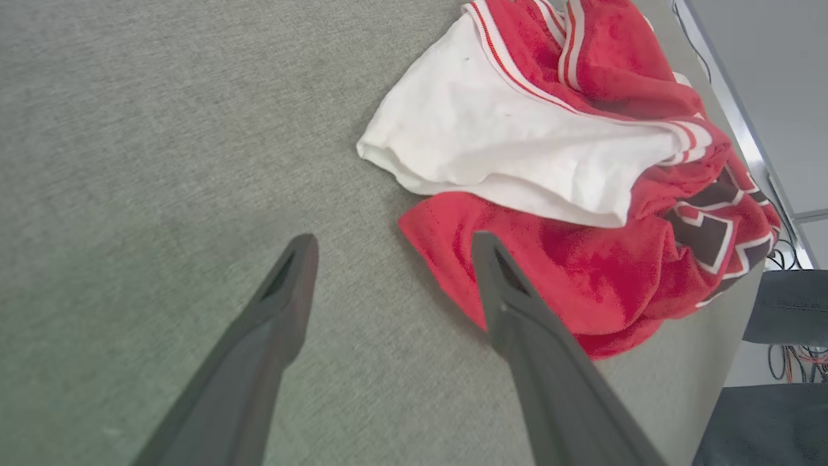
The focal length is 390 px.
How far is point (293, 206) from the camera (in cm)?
15.6
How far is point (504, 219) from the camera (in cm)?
19.1
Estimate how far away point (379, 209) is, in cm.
17.5
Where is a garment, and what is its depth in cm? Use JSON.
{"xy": [541, 126], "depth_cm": 19.5}
